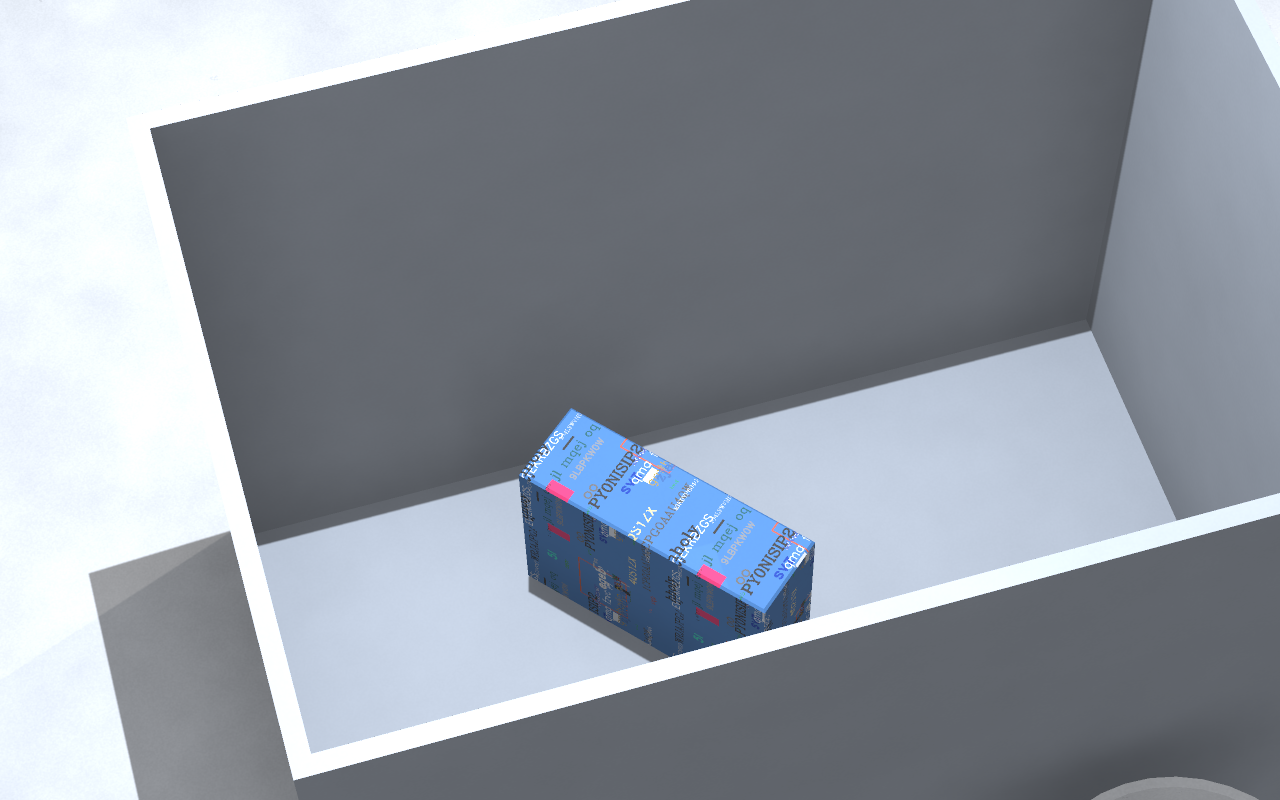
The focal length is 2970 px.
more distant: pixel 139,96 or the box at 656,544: pixel 139,96
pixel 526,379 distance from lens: 93.6 centimeters
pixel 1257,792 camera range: 86.7 centimeters
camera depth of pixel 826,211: 90.6 centimeters
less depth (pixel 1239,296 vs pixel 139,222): pixel 1239,296
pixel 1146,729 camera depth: 80.3 centimeters
